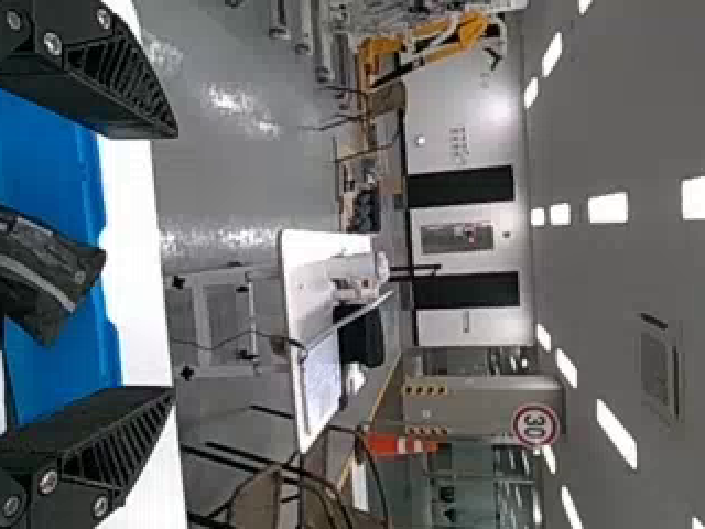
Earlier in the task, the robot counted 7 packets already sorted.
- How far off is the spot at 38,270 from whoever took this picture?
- 0.36 m.
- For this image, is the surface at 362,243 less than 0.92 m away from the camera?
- Nope.
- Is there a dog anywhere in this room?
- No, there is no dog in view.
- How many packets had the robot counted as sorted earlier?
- 7 packets
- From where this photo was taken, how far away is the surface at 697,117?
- 3.06 m.
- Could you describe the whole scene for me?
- The view is turned on its side and shows a large indoor workspace with a shiny grey floor, bright ceiling lights and dark doors in a pale wall. Two black ribbed gripper fingers are close to the camera, near a dark packet and a blue container on a white surface. Further back there is a white table with a laptop, some chairs, a yellow robotic-looking machine, a traffic cone and a round sign.
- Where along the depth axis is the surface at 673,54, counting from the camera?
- 3.32 m.
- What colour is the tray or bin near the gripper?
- It is blue.
